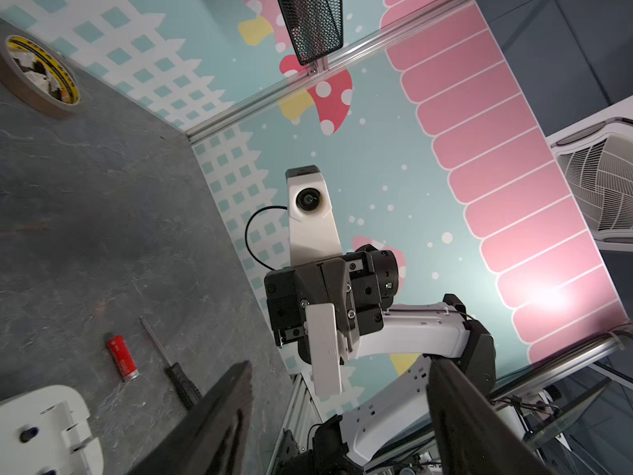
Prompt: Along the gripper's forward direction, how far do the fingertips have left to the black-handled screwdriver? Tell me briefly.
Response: It's 16.0 cm.

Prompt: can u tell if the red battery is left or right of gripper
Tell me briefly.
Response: Confirmed: left.

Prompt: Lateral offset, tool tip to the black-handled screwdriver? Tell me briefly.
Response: My estimate is 19.2 cm left.

